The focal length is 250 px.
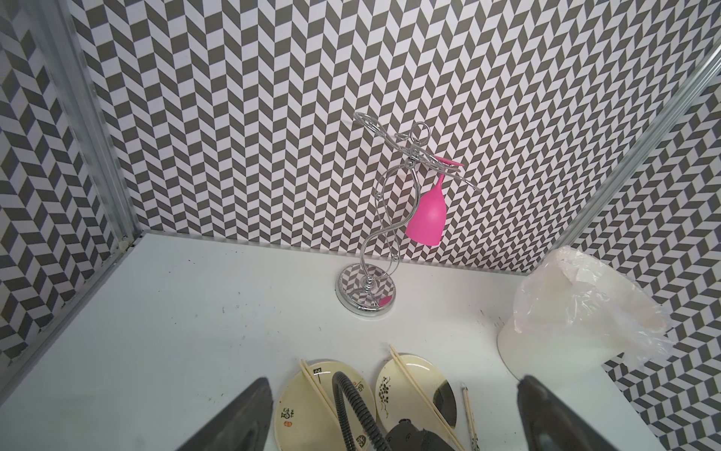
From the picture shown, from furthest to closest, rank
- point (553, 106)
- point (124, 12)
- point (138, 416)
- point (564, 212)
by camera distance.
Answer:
point (564, 212) > point (553, 106) > point (124, 12) > point (138, 416)

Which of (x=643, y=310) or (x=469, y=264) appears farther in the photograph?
(x=469, y=264)

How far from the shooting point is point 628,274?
67.2 cm

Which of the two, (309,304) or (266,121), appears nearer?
(266,121)

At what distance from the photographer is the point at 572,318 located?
40.5 centimetres

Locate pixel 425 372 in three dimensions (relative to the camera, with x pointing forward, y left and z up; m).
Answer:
(0.500, -0.083, -0.239)

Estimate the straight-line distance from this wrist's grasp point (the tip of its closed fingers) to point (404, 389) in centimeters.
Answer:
42.5

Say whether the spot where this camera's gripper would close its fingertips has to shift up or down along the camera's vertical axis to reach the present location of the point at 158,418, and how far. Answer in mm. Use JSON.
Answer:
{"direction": "down", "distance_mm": 173}

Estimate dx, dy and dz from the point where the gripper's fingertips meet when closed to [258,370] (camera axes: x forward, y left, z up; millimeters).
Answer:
(326, 210, -150)

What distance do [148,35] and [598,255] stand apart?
1.112 meters

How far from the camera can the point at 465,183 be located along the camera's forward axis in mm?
638

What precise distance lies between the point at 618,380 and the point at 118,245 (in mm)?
1223

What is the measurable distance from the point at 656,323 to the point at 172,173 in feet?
3.095

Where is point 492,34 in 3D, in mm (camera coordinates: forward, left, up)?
(457, -198, 354)

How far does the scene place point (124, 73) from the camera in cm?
41.5

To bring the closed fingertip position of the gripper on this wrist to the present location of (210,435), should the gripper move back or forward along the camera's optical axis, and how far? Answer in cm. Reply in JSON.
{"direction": "back", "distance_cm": 3.2}

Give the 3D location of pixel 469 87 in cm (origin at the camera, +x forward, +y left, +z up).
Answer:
(50.5, -17.4, 29.2)

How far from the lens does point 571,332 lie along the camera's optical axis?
40.9 centimetres

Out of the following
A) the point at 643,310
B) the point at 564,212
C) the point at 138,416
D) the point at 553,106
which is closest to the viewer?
the point at 138,416

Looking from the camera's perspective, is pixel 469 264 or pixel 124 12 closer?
pixel 124 12

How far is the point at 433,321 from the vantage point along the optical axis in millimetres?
616

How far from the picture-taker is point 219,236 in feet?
2.035

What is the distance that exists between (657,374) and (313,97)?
969 mm

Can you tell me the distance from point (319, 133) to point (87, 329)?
491 millimetres

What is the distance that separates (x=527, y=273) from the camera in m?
0.881

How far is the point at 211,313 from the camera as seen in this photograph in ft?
1.549

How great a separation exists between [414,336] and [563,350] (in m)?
0.276
